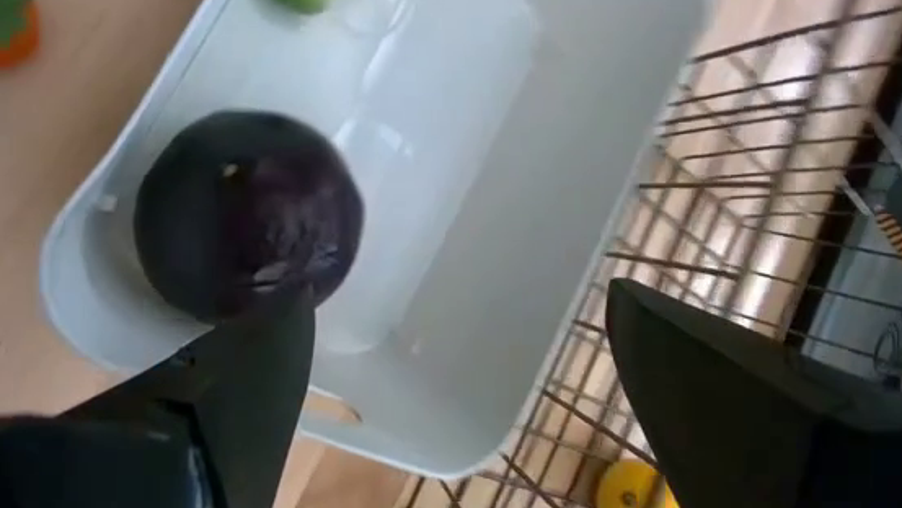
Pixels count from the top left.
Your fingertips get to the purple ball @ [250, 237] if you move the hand 5.2 cm left, 0.3 cm up and 3.4 cm forward.
